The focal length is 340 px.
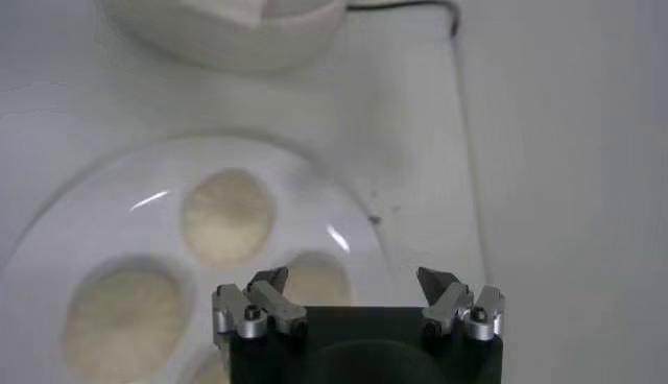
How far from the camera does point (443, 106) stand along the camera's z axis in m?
0.416

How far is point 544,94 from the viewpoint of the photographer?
0.456 m

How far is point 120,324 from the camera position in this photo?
0.277 metres

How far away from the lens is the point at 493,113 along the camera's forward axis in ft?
1.427

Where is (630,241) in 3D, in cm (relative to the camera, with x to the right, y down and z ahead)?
(38.7, 6.3, 44.7)

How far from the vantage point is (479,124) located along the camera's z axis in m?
0.426

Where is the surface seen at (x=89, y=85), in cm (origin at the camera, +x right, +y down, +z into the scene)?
(-23.0, -10.0, 31.3)

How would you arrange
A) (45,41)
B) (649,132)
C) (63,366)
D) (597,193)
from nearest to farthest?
(63,366), (45,41), (597,193), (649,132)

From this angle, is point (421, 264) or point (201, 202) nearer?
point (201, 202)

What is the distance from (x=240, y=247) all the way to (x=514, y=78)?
1.333 feet

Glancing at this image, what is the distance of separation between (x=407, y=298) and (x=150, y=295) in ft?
0.790

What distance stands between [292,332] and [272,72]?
292 millimetres

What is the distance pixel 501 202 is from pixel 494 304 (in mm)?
284

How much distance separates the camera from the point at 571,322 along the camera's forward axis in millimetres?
395

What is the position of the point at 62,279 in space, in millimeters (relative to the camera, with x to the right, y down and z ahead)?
(-217, 67, 267)

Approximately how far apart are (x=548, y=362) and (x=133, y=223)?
451 mm

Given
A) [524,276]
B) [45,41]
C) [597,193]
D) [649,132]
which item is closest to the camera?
[45,41]

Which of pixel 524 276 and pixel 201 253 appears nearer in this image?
pixel 201 253

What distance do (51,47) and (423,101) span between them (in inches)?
14.93

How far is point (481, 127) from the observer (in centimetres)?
42.6

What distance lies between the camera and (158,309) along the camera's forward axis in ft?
0.941

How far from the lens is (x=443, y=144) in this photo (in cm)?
40.6

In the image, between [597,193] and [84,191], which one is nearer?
[84,191]
